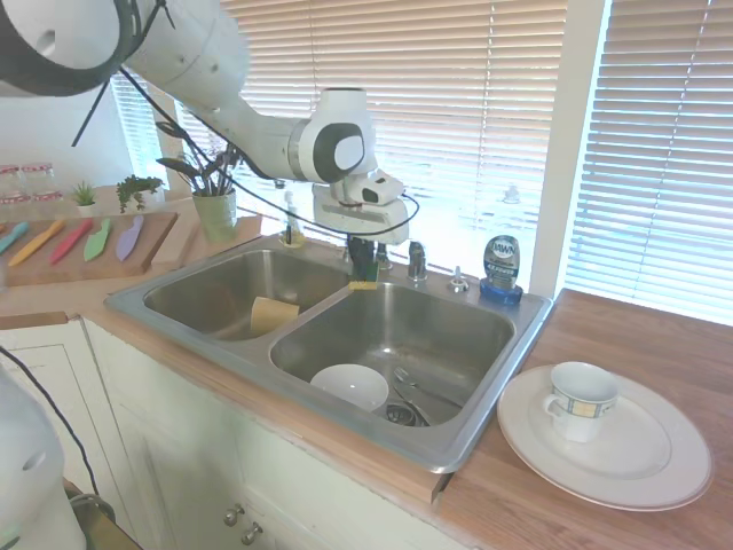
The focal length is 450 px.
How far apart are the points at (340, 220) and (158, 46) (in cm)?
44.9
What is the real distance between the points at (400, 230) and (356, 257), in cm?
12.8
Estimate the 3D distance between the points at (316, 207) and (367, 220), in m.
0.121
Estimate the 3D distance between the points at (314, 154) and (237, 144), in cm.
12.2
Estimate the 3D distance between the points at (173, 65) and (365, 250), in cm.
46.3
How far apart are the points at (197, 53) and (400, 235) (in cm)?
41.4
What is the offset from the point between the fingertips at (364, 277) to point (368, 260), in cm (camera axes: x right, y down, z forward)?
0.7, -3.2, -3.3
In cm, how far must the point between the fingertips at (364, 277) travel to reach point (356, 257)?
5.1
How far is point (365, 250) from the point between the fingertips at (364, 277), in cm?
7.3
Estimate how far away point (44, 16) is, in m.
0.281
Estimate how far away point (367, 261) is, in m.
0.844
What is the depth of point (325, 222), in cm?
85.1
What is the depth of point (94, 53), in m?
0.313
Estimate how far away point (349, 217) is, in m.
0.803
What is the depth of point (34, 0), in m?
0.275
